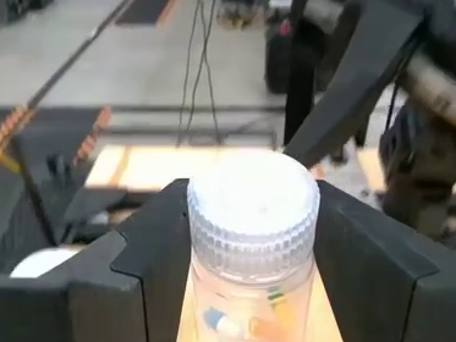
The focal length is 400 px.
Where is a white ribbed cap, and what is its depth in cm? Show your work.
Location: (253, 197)
Endpoints: (249, 153), (261, 278)
Span in the image = sqrt((261 - 249)^2 + (278 - 153)^2) = 126 px
Actual span: about 2.9 cm
Depth = focal length * actual span / span in the image = 400 * 2.9 / 126 = 9.2 cm
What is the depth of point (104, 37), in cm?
339.7
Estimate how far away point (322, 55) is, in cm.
19.3
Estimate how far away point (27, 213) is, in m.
0.880
